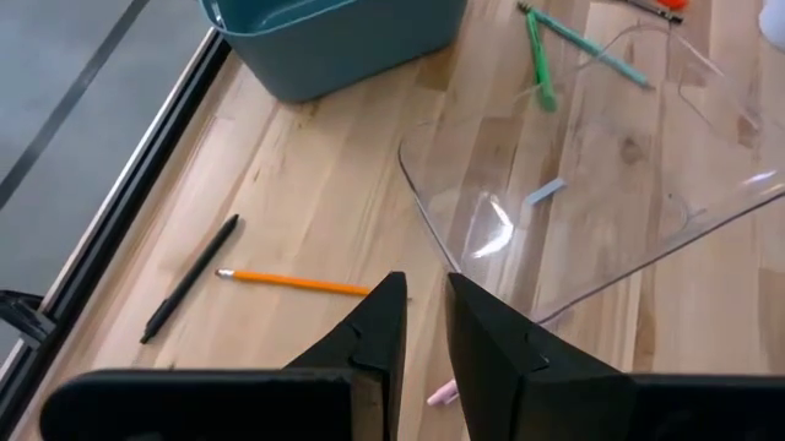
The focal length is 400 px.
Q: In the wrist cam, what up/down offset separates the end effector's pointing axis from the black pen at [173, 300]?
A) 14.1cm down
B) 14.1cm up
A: A
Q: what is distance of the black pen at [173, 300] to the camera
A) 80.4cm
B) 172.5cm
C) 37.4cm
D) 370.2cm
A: C
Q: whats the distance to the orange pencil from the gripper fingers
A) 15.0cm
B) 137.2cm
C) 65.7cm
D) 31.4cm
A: D
